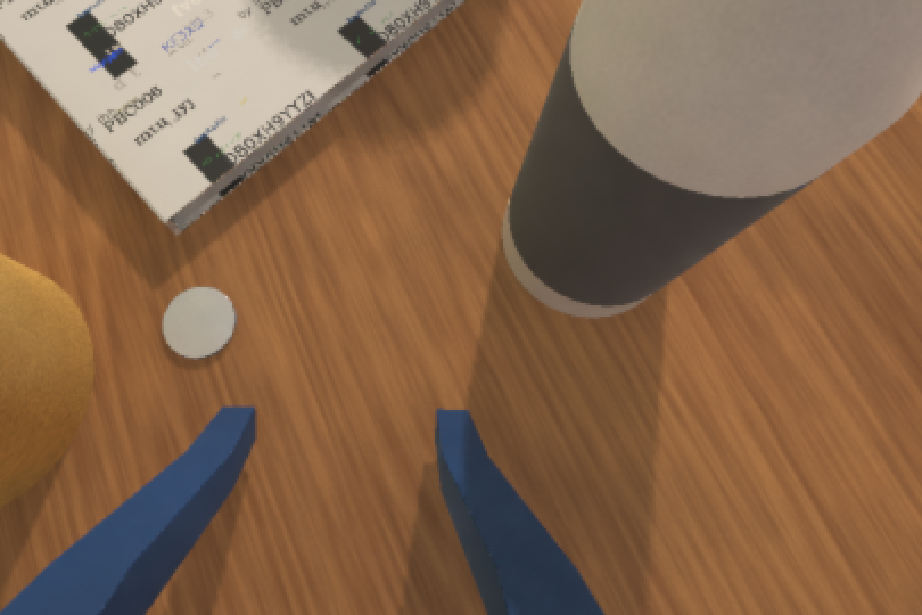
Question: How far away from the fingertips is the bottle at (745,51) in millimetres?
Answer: The gap from the gripper tips to the bottle at (745,51) is around 133 mm.

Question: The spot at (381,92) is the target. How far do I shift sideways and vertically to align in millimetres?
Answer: Before approaching the spot at (381,92), the arm must first move 9 mm right and 91 mm up.

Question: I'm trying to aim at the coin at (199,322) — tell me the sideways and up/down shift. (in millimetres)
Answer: In the plane perpendicular to the gripper's axis, the tool must move to align with the coin at (199,322) by 44 mm left and 23 mm up.

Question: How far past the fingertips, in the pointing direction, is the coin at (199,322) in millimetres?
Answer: Looking down the gripper's axis, the fingertips are behind the coin at (199,322) by 19 mm.

